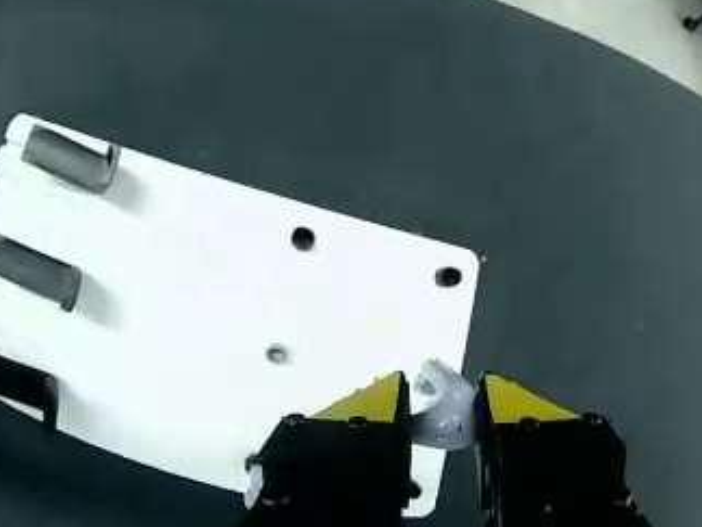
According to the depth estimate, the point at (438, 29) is 28.1 cm from the camera.
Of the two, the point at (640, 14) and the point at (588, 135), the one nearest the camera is the point at (588, 135).
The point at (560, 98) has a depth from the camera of 29.2 cm.
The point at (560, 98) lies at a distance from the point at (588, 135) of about 3.5 cm.
